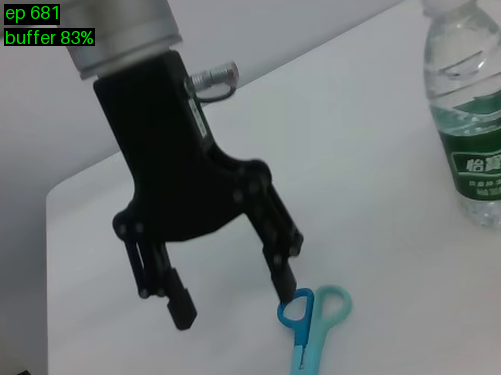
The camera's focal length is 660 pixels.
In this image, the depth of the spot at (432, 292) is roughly 17.1 in.
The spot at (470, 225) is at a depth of 18.6 in.
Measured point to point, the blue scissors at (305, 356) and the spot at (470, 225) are 6.0 in apart.
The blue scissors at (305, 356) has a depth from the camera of 16.8 in.
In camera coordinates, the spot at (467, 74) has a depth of 15.8 in.
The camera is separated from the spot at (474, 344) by 15.3 in.
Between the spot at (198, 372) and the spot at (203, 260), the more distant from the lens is the spot at (203, 260).
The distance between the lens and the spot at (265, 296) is 19.7 in.
